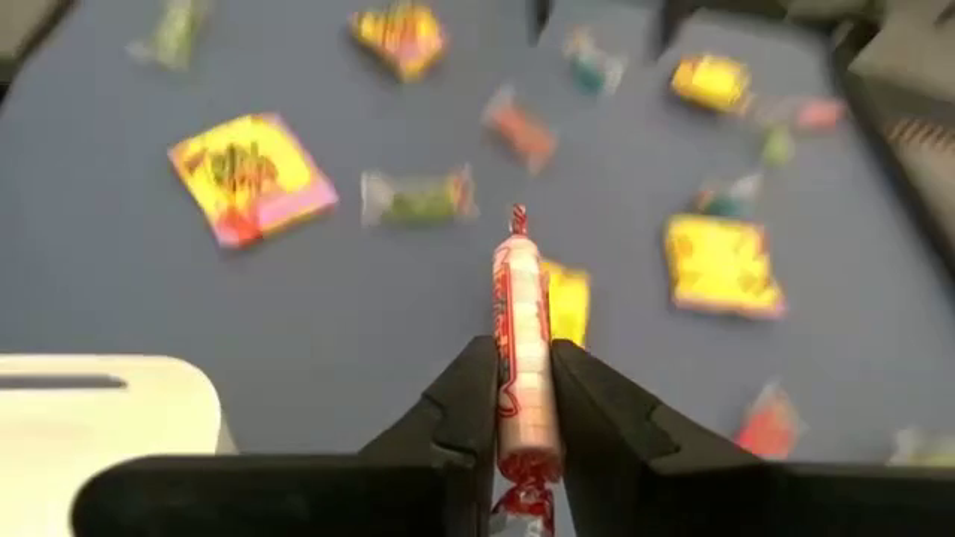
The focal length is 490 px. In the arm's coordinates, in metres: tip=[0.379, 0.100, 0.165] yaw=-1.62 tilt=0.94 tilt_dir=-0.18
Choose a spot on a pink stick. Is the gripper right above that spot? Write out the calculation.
Pink stick: at (518, 351)
Going straight down, the gripper lands at: (528, 353)
Offset right in the picture ≈ -0.004 m
Offset up in the picture ≈ -0.003 m
Picture right, in the arm's axes = (cos(yaw), sin(yaw)) = (cos(-1.62), sin(-1.62)) = (-0.049, -0.999)
Picture up, in the arm's axes = (-sin(yaw), cos(yaw)) = (0.999, -0.049)
Move = offset right · picture right + offset up · picture up = -0.004 · (-0.049, -0.999) + (-0.003) · (0.999, -0.049) = (-0.003, 0.004) m
Target = tip + move = (0.379, 0.100) + (-0.003, 0.004) = (0.376, 0.104) m
Distance to move = √((-0.003)² + 0.004²) = 0.005 m
Lined up (within 0.02 m)? 0.005 < 0.02, so yes
